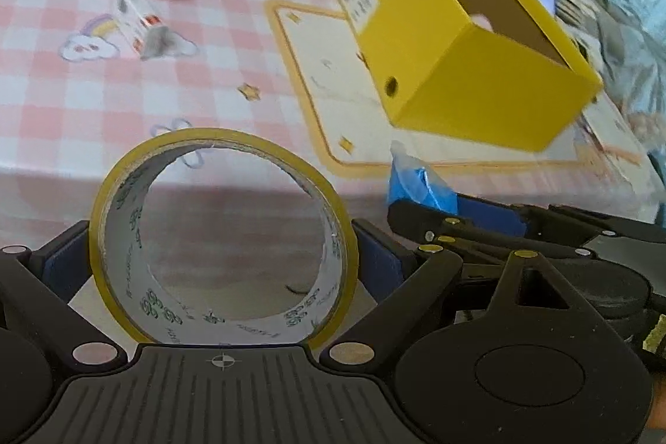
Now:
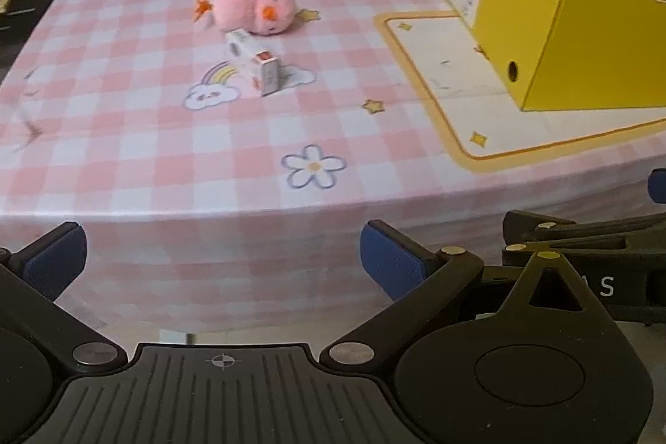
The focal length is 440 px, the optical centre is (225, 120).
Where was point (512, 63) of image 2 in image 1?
[393, 78]
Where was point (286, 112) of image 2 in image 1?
[163, 81]
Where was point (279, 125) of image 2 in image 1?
[153, 93]
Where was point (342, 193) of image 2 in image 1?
[208, 175]
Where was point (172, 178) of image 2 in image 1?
[39, 130]
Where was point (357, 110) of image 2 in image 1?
[233, 93]
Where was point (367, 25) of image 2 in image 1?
[256, 7]
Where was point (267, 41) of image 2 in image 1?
[154, 2]
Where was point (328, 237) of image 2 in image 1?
[186, 215]
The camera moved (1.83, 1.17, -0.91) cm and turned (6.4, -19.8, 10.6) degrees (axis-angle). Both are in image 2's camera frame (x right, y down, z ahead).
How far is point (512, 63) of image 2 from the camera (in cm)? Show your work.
Match in image 1: (393, 78)
Lens distortion: too large to triangulate
Depth ≈ 31.9 cm
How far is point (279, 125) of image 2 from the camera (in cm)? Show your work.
Match in image 1: (153, 93)
Lens distortion: small
Without the rotation = (153, 93) rotated by (-6.4, 19.8, -10.6) degrees = (307, 142)
Parallax in x = 307 - 279 = 28 px
Pixels from centre = 307 - 225 = 82 px
Depth = (focal length × move right - pixels from centre × move ahead) / parallax = (440 × 1.83 - 82 × (-0.91)) / 28 = (805.2 - (-74.62)) / 28 = 879.82 / 28 = 31.4 cm
